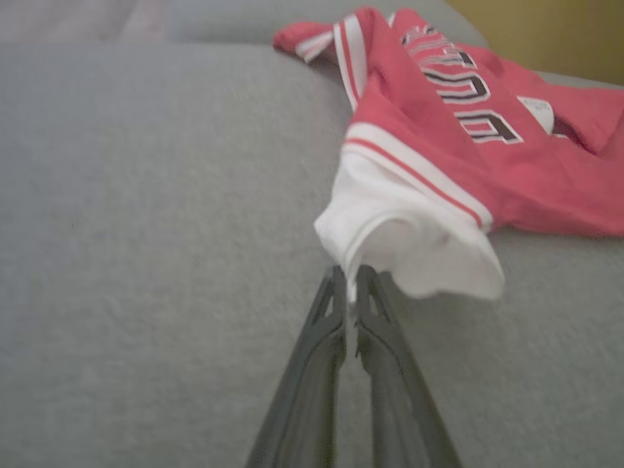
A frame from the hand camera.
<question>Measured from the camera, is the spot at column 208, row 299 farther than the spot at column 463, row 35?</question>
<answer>no</answer>
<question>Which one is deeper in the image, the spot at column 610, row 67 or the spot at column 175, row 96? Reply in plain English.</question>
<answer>Of the spot at column 175, row 96 and the spot at column 610, row 67, the one farther from the camera is the spot at column 610, row 67.</answer>
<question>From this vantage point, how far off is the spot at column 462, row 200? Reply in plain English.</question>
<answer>The camera is separated from the spot at column 462, row 200 by 5.6 inches.</answer>
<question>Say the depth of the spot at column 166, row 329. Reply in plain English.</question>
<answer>Seen from the camera, the spot at column 166, row 329 lies at a depth of 4.7 inches.</answer>
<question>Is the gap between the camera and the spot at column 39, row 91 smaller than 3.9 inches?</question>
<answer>no</answer>
